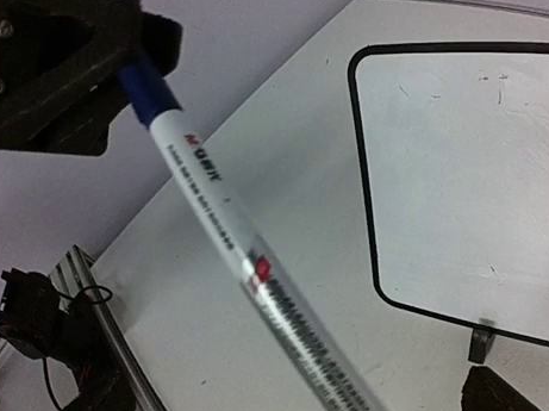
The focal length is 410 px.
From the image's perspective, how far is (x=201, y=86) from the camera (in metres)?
0.65

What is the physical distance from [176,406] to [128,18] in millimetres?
406

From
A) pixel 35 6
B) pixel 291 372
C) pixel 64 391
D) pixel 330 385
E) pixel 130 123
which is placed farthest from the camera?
pixel 130 123

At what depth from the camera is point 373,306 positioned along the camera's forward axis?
1.191 feet

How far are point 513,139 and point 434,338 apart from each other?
0.615 ft

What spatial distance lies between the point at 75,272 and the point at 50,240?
0.07m

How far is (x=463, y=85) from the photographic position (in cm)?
21.1

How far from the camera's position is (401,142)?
258 millimetres

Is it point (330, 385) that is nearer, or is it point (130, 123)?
point (330, 385)

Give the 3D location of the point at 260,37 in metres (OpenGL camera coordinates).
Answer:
(-0.027, 0.293, -0.678)

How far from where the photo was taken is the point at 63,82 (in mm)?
109

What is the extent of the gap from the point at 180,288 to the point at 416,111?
36.9cm

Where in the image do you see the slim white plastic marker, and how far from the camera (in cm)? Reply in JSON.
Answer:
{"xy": [261, 272], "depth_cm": 8.4}

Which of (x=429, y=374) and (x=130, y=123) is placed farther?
(x=130, y=123)

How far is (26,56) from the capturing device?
0.12 meters

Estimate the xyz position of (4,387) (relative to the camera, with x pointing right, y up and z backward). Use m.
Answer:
(-0.468, -0.316, -0.557)

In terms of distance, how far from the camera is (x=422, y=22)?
587 mm

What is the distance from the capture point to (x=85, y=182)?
1.969 ft
